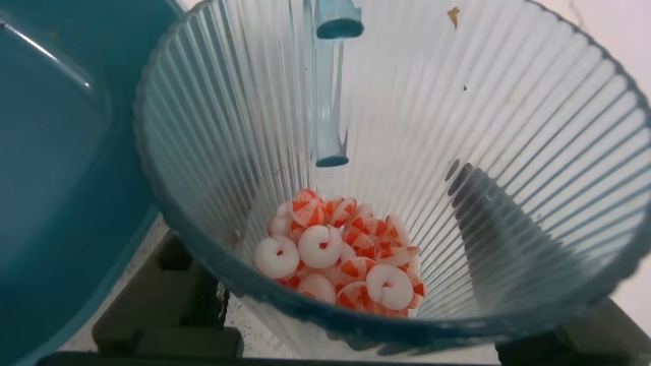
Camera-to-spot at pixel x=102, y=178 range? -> 19.3 cm
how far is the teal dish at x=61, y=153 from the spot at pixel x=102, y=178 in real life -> 2.9 cm
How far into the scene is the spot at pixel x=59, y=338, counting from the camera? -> 12.0 cm
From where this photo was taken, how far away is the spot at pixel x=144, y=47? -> 19.0 cm
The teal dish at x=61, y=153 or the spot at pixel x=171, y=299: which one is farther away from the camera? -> the teal dish at x=61, y=153
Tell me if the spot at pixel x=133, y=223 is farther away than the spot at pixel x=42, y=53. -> no
